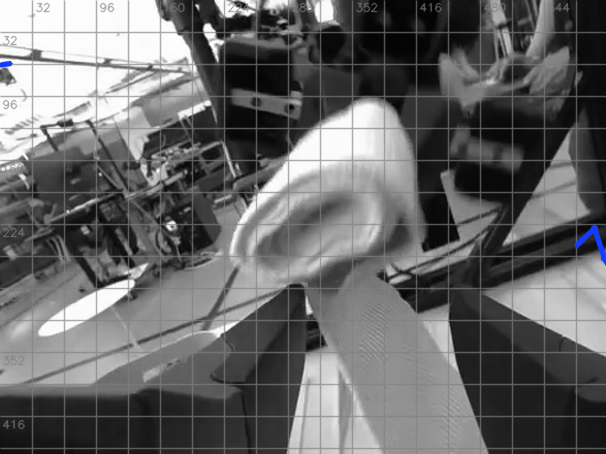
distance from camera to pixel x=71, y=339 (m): 3.45
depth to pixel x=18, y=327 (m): 4.37
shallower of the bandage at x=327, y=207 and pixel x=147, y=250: bandage at x=327, y=207
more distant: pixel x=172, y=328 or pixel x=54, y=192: pixel x=54, y=192
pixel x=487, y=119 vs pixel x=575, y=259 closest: pixel x=487, y=119
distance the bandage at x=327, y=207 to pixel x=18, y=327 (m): 5.24
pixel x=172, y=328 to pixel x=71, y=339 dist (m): 1.11
